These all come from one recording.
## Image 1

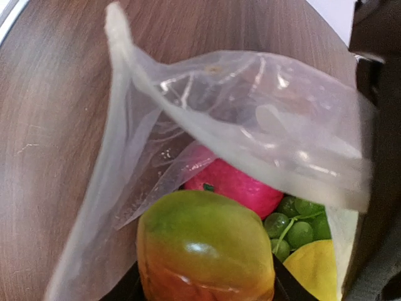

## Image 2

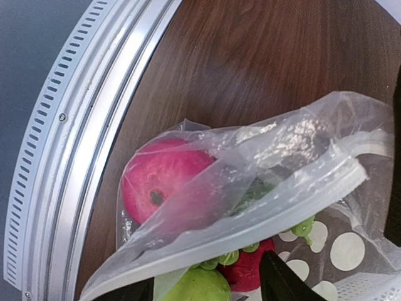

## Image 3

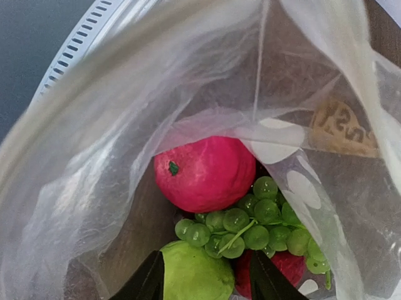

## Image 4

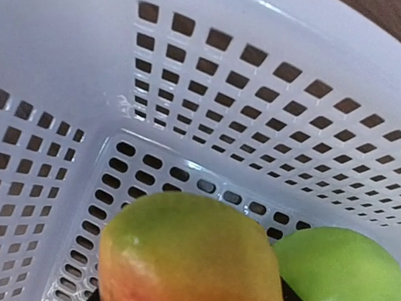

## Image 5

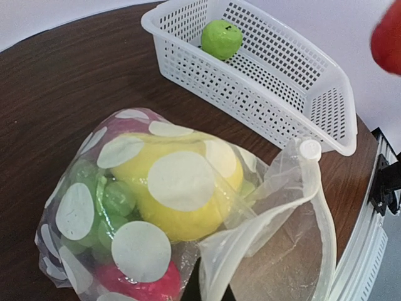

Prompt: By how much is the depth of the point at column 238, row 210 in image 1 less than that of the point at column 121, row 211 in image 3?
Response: 0.139m

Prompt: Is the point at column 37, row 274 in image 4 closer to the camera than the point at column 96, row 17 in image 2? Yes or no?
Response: yes

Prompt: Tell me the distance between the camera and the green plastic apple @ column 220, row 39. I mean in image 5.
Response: 0.341m

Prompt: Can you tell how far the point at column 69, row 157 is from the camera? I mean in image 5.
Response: 0.226m

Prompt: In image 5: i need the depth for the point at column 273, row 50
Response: 0.399m

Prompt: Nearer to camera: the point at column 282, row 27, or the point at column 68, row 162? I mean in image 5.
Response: the point at column 68, row 162

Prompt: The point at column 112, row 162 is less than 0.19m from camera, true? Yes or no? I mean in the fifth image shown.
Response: yes

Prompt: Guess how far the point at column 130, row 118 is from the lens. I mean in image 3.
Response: 0.222m

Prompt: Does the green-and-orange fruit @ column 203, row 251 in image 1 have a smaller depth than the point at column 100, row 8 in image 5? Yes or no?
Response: yes

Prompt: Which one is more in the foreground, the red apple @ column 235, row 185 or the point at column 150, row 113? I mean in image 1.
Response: the red apple @ column 235, row 185

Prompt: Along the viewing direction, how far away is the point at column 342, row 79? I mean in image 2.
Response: 0.284m

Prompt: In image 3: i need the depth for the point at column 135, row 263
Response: 0.218m

